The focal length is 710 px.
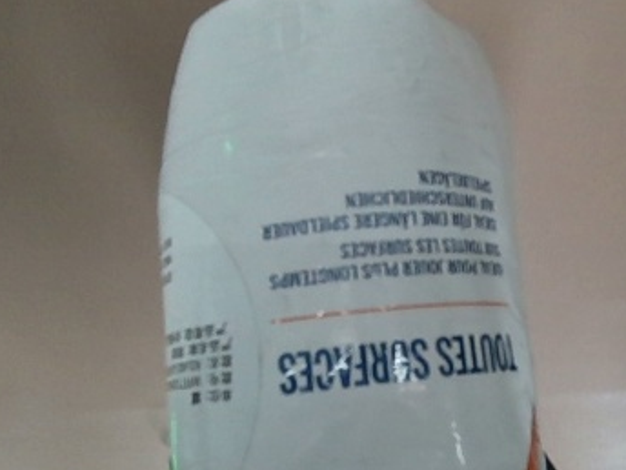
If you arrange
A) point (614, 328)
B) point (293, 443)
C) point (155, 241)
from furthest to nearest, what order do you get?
point (614, 328), point (155, 241), point (293, 443)

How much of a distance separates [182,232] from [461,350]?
0.05 meters

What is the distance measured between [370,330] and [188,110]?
0.06 meters

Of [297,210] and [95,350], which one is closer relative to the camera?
[297,210]

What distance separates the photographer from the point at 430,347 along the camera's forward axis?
0.385ft

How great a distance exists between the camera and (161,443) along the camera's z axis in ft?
2.11

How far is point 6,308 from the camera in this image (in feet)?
1.49

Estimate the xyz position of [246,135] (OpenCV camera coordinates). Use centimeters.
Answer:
(-1.1, -1.8, 12.9)

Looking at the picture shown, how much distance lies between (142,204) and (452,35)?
255 millimetres

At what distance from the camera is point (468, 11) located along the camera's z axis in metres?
0.26

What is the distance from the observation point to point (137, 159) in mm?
340

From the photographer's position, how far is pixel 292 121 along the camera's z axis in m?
0.13

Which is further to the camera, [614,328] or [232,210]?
[614,328]

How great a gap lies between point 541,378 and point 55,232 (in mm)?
361

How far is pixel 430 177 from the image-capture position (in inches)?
4.92

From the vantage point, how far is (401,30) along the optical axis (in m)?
0.13

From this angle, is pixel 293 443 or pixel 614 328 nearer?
pixel 293 443

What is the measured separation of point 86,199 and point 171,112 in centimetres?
23.7

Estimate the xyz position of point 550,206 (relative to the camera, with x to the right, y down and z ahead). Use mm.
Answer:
(126, -15, 361)

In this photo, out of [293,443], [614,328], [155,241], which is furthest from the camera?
[614,328]

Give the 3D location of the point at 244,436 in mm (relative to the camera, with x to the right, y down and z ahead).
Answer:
(-11, 33, 118)

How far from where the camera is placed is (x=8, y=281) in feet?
1.40

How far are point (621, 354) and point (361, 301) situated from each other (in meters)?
0.45
